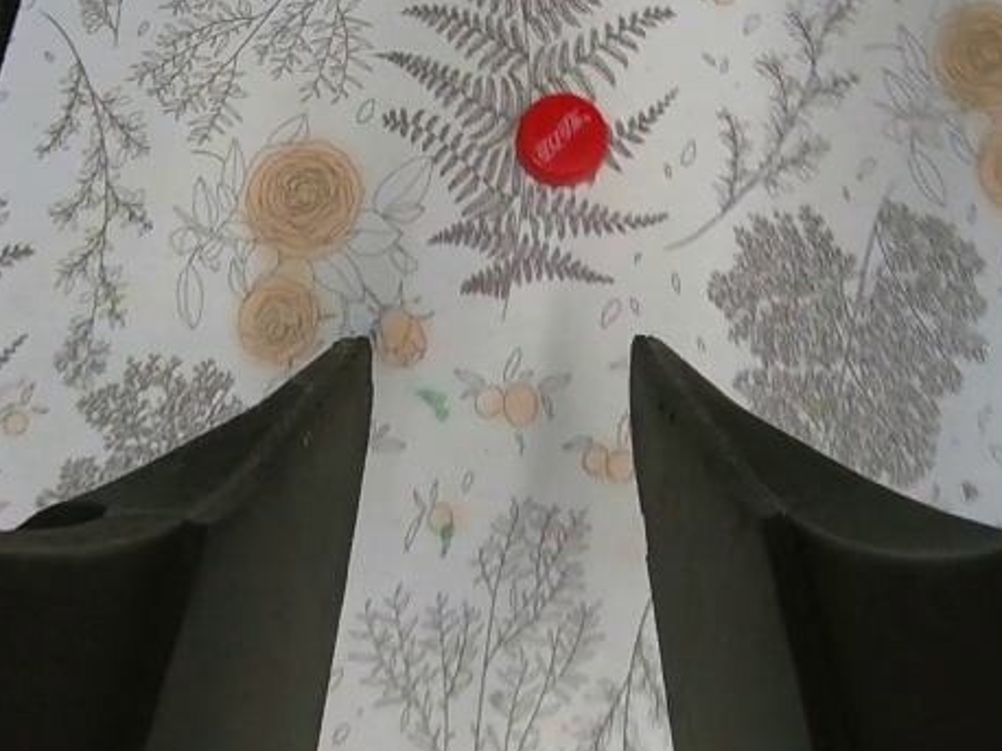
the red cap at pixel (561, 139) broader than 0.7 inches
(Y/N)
Y
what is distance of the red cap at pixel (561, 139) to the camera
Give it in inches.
10.9 inches
